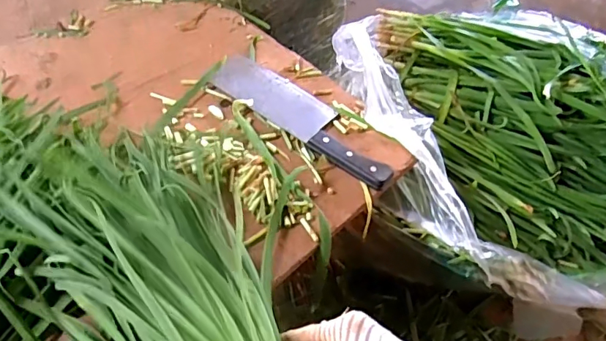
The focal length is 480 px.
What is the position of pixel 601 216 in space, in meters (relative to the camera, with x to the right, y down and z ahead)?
(0.395, 0.061, 0.641)

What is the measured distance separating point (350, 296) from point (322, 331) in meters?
0.459

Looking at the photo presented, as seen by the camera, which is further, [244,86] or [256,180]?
[244,86]

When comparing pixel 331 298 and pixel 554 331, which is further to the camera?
pixel 331 298

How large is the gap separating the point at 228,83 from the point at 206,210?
0.195 m

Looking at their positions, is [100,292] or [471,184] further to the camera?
[471,184]

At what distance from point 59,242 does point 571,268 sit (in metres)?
0.604

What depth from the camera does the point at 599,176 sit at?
0.656 metres

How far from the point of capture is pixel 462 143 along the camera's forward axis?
662 millimetres

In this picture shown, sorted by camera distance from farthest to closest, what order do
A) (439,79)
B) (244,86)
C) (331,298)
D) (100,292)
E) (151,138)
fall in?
(331,298) > (439,79) > (244,86) > (151,138) > (100,292)

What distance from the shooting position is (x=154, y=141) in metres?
0.550

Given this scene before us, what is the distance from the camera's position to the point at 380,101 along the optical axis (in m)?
0.543

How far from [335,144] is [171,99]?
8.38 inches

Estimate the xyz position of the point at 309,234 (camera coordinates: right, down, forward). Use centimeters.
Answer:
(0.6, 6.5, 49.3)

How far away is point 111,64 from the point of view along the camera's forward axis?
0.653 m

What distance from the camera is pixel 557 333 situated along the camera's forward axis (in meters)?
0.704

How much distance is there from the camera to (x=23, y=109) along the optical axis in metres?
0.563

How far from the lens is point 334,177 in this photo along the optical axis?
53.7cm

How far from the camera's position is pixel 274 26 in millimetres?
804

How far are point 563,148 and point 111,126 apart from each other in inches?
23.18

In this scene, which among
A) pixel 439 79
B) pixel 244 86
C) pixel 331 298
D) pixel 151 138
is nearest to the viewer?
pixel 151 138

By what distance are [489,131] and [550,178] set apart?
0.330ft

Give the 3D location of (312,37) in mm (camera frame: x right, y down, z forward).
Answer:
(18, -246, 896)
